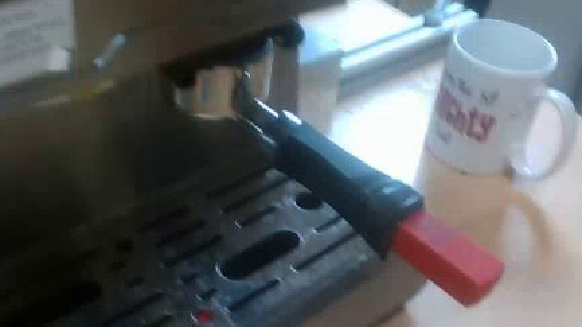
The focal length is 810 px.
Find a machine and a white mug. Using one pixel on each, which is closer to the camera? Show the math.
Machine: at (102, 229), depth ≈ 45.9 cm
White mug: at (511, 89), depth ≈ 59.8 cm
Compare the depths: 45.9 < 59.8
Closer: machine
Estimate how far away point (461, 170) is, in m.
0.65
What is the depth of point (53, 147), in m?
0.41
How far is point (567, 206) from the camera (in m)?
0.64
